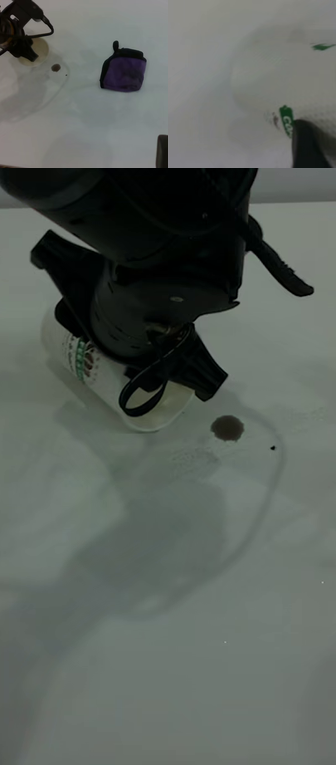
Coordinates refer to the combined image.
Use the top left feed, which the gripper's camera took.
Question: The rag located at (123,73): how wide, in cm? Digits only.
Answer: 10.8

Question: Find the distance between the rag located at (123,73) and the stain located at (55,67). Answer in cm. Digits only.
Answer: 18.3

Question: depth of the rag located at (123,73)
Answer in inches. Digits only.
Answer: 21.7

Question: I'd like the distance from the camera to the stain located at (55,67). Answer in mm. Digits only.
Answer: 593

